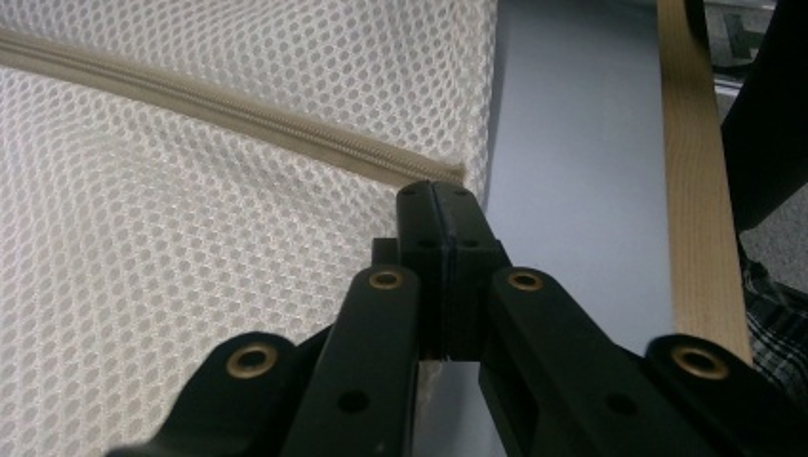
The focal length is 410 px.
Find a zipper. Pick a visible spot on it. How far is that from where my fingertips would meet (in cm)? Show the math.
Where the fingertips would meet: at (441, 252), depth ≈ 11.2 cm
Zipper: at (332, 147), depth ≈ 12.9 cm
Forward = object depth - fingertip depth = 12.9 - 11.2 = 1.7 cm
Right of the fingertips ≈ -3.2 cm
Down from the fingertips ≈ -3.2 cm
Straight-line distance = √(forward² + right² + down²) = √(1.7² + (-3.2)² + (-3.2)²) = 4.8 cm
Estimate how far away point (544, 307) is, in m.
0.07
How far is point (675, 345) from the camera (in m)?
0.06
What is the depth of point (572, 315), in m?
0.07
